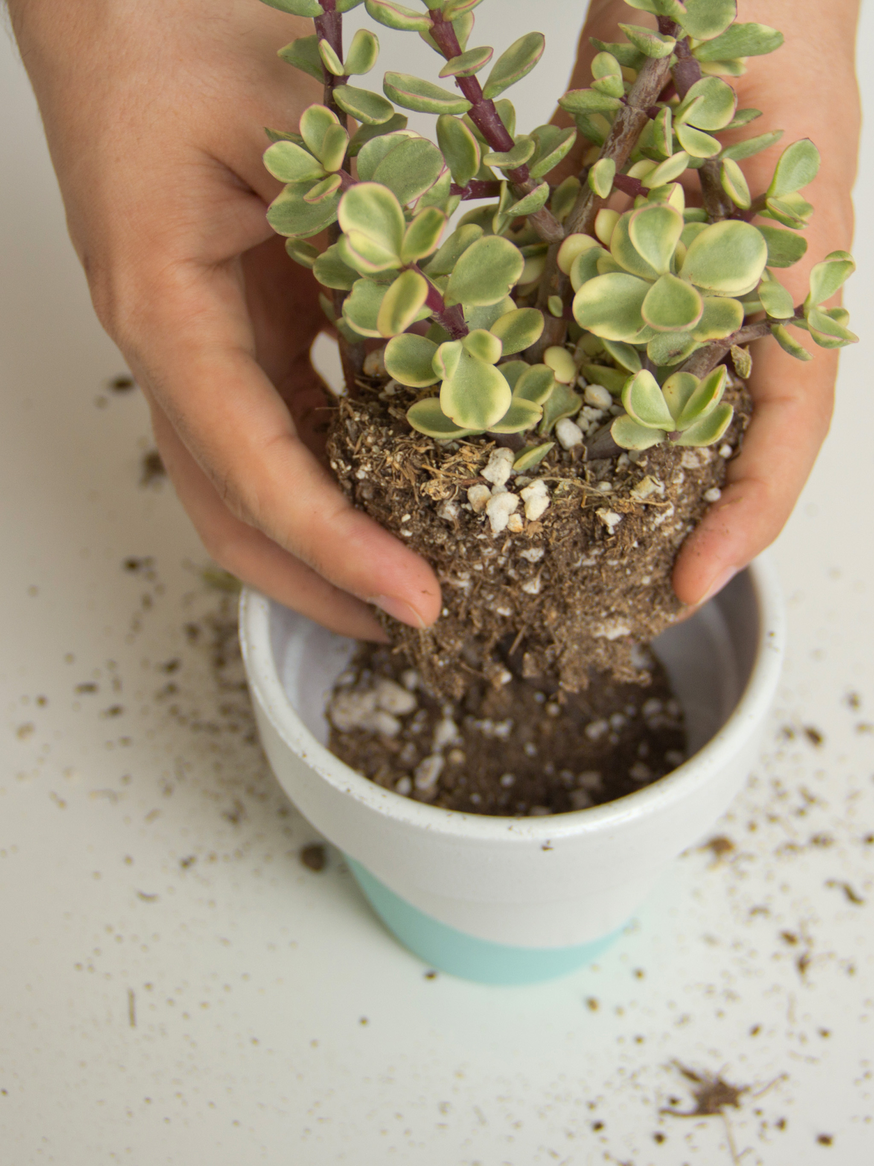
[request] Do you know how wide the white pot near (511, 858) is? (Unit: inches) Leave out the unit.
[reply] 3.5
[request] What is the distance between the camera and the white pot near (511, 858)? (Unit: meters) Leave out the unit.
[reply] 0.262
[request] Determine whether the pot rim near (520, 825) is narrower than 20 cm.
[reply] yes
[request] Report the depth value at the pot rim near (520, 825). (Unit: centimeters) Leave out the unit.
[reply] 25.8
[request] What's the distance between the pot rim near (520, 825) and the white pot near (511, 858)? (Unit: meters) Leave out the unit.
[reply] 0.008
